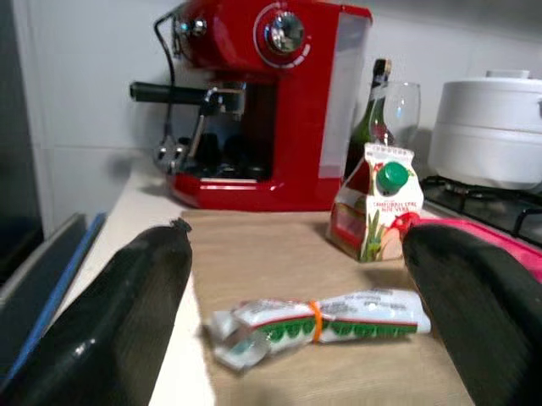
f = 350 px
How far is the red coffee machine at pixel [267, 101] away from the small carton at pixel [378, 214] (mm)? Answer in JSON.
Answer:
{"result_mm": 233}
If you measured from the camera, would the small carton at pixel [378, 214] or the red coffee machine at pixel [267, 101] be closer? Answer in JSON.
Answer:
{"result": "small carton"}
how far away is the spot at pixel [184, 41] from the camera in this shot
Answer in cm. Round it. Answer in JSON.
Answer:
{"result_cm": 43}
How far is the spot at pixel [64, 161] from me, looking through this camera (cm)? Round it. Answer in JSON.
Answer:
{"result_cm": 60}
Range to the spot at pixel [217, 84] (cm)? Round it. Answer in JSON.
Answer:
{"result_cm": 49}
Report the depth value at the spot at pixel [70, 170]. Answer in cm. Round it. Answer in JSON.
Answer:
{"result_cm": 60}
